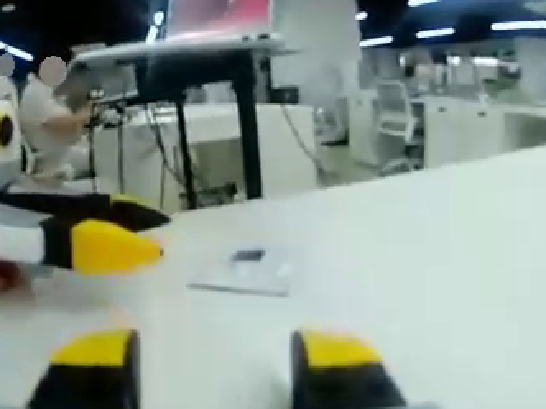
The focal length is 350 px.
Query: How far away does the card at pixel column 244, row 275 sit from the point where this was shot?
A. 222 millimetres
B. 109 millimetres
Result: A
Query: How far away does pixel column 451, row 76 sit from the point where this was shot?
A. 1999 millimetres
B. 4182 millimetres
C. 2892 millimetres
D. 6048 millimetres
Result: B
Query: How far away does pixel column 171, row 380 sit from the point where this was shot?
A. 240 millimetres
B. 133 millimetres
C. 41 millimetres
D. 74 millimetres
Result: B
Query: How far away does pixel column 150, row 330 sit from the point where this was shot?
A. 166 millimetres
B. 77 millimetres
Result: A
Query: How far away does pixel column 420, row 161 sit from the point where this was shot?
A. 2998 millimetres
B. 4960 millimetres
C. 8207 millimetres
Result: A
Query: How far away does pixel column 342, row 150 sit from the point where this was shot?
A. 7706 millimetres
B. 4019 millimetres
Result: B
